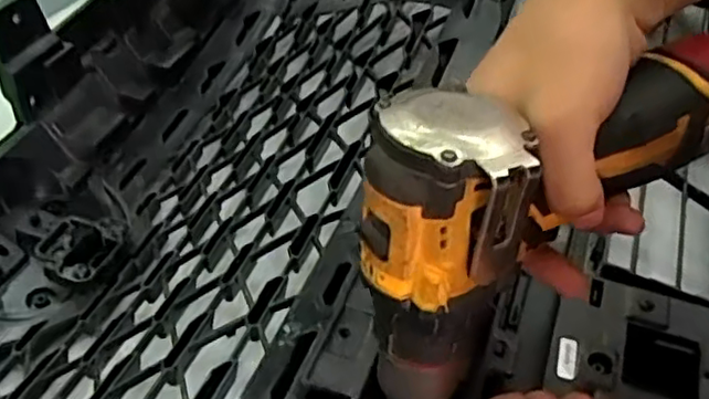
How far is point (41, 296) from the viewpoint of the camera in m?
0.54

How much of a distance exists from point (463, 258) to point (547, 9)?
115 mm

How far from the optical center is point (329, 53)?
0.69m

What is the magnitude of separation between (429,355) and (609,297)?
20.9 cm

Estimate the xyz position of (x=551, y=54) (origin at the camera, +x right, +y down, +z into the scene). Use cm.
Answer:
(8.1, -5.9, 28.2)

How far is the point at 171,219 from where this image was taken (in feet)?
1.91

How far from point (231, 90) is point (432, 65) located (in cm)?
19.9

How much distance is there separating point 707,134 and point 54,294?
46.0cm

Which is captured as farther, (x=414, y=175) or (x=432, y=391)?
(x=432, y=391)

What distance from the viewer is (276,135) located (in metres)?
0.62

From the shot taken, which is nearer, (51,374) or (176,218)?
(51,374)

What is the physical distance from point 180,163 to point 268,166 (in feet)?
0.33

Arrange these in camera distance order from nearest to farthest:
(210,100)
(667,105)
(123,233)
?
(667,105), (123,233), (210,100)

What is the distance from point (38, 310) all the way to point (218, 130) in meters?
0.22

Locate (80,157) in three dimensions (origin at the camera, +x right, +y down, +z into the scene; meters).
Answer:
(-0.230, -0.036, 0.614)

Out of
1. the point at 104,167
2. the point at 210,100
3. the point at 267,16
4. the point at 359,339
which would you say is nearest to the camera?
the point at 359,339

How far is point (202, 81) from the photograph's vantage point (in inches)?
27.54

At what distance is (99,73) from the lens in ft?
2.13

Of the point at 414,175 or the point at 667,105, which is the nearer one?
the point at 414,175

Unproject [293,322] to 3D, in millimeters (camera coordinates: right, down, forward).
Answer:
(-37, 75, 435)

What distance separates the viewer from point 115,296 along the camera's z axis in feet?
1.71

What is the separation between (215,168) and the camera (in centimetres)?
61.6

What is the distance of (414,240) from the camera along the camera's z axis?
264 mm
